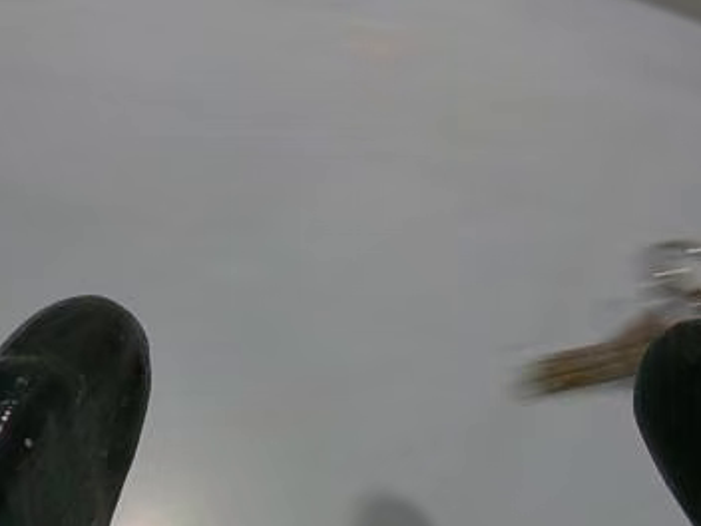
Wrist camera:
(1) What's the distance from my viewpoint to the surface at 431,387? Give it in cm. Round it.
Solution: 21 cm.
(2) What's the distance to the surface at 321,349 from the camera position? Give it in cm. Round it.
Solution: 22 cm.
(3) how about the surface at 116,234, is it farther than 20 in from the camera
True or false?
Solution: False.
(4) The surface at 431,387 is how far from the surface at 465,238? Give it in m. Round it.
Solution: 0.09 m.
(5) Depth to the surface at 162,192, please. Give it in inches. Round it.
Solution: 11 in.
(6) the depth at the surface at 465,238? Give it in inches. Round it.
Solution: 11 in.
